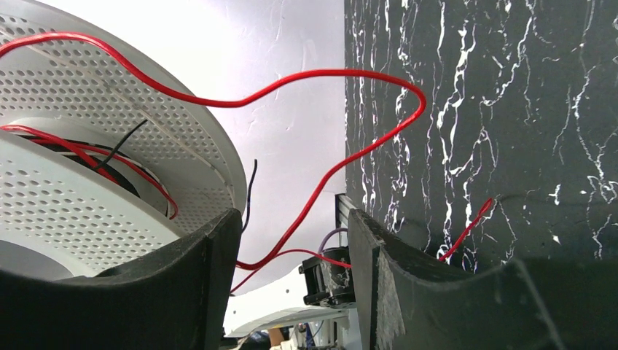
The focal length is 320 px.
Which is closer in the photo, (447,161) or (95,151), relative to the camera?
(95,151)

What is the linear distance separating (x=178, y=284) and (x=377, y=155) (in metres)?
0.506

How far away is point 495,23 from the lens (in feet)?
0.931

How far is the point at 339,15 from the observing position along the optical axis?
2.280ft

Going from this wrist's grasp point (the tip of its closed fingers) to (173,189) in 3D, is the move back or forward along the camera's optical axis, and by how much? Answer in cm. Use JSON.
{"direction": "forward", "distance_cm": 4.1}

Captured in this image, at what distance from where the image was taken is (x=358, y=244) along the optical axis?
0.118m

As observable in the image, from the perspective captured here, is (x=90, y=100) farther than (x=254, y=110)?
No

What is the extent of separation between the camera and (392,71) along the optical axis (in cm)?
48.0

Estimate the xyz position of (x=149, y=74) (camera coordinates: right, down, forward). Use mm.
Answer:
(-70, -45, 138)

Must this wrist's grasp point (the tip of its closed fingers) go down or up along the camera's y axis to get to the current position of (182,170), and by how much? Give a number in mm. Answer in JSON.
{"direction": "up", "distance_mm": 22}

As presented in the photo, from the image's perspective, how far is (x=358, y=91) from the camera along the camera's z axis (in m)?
0.618

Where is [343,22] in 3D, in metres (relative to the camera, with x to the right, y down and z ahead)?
(0.074, -0.335, 0.678)

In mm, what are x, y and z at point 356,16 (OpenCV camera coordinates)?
(90, -309, 601)

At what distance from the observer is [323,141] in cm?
75.5

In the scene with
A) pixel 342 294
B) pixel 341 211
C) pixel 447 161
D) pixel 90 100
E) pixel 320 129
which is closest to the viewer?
pixel 90 100

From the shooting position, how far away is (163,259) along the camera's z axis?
0.280 ft

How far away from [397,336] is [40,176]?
0.108 meters

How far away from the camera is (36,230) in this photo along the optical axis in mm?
111

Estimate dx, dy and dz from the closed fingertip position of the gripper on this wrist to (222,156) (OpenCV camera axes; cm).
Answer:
(-3.9, -2.9, 2.1)

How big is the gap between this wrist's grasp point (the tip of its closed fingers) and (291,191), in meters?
0.619

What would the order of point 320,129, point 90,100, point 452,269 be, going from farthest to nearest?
point 320,129
point 90,100
point 452,269

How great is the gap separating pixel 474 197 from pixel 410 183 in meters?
0.129

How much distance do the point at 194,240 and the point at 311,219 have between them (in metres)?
0.708

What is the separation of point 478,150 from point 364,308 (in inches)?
10.52

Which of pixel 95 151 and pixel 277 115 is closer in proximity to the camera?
pixel 95 151

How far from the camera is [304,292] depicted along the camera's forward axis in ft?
1.531

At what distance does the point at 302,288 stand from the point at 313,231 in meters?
0.340
